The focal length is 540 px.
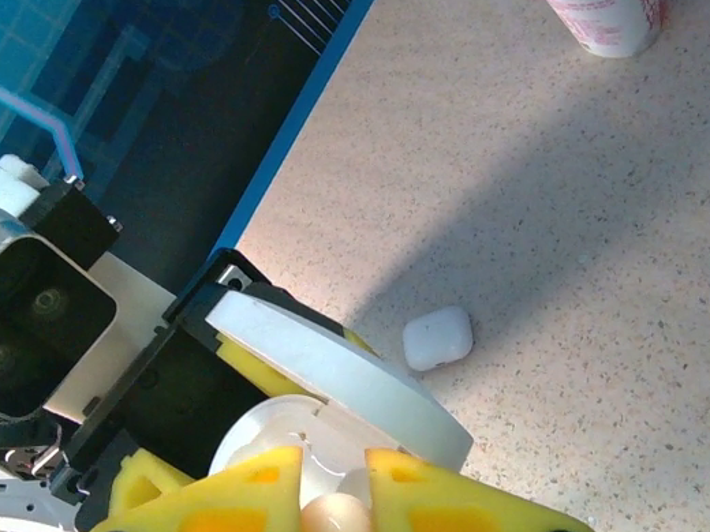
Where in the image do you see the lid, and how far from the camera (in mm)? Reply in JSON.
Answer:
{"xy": [327, 367], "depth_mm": 89}

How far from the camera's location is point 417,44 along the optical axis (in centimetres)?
64.2

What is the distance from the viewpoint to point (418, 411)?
0.085 metres

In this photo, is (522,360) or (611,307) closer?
(611,307)

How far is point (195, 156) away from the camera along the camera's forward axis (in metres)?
0.741

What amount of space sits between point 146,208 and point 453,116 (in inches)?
16.86

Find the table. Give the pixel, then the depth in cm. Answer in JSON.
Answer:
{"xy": [574, 217], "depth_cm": 41.2}

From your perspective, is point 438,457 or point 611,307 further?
point 611,307

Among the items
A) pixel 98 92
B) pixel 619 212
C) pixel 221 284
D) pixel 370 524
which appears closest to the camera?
pixel 370 524

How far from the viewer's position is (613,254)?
38.1cm

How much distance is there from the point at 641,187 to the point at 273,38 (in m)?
0.560

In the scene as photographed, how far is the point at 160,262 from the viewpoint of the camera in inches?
29.65

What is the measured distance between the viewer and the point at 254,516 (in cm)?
6.9

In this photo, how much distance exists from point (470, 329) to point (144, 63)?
53.0 centimetres

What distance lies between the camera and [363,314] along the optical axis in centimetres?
51.6

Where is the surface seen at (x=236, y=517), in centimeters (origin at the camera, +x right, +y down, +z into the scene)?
(-1.6, 3.4, 7.0)

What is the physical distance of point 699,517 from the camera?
0.949 ft

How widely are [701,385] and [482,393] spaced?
0.455 ft

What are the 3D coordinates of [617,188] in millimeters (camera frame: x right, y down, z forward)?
(192, -56, 399)
